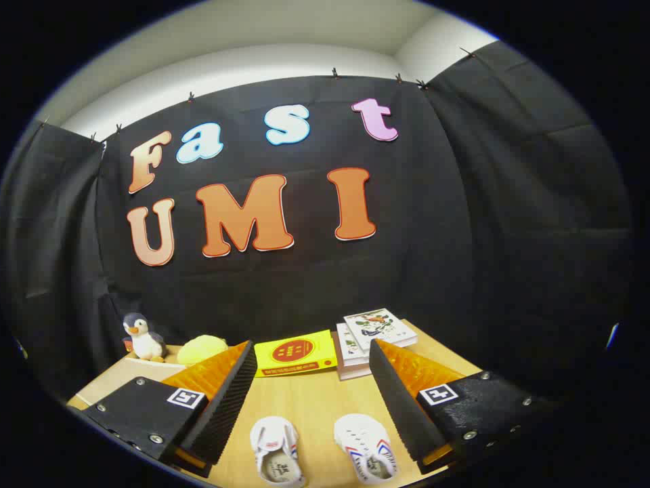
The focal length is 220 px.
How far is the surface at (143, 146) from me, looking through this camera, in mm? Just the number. 746
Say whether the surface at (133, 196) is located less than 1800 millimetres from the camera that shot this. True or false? True
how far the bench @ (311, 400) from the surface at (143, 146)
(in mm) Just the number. 1392
